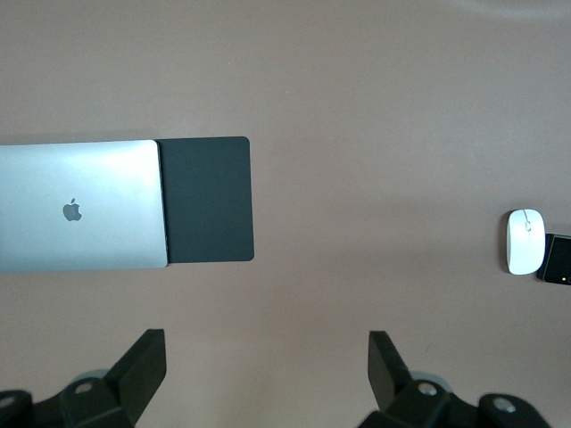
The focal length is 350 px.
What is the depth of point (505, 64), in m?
0.552
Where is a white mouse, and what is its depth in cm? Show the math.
Pixel: (526, 227)
Endpoints: (525, 209), (525, 274)
Size in the image = 274 - 209 = 65 px
Actual size: about 11.1 cm
Depth = focal length * actual size / size in the image = 350 * 11.1 / 65 = 59.8 cm
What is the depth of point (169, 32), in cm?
54.0
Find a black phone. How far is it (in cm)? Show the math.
Pixel: (556, 267)
Endpoints: (554, 234), (554, 282)
Size in the image = 282 - 234 = 48 px
Actual size: about 8.3 cm
Depth = focal length * actual size / size in the image = 350 * 8.3 / 48 = 60.5 cm
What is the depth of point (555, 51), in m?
0.550
